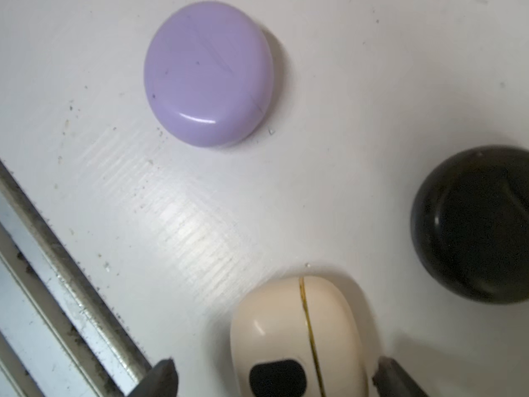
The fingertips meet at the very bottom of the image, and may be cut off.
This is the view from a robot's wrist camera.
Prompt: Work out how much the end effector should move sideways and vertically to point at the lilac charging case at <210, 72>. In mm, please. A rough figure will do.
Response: 21 millimetres to the left; 85 millimetres up

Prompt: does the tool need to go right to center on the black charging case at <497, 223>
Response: Yes

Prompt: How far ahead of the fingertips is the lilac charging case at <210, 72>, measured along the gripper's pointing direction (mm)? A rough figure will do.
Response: Roughly 47 millimetres

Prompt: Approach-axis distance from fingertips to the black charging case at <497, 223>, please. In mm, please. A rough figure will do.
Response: Roughly 15 millimetres

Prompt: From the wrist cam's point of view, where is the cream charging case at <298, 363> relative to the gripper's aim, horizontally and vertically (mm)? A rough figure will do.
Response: 8 millimetres to the right; 5 millimetres up

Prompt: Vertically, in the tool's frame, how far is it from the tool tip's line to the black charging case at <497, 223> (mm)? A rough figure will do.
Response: 46 millimetres up

